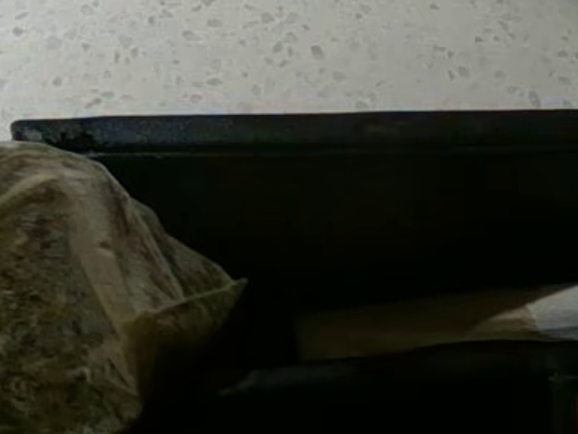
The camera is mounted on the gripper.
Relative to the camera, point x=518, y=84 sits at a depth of 26.9 centimeters.
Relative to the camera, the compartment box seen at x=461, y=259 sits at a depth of 16.7 centimeters.
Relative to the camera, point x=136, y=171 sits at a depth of 13.9 centimeters.
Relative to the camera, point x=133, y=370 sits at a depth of 11.4 centimeters.
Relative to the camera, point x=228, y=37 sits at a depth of 25.5 centimeters.
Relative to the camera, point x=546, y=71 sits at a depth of 27.2 centimeters.
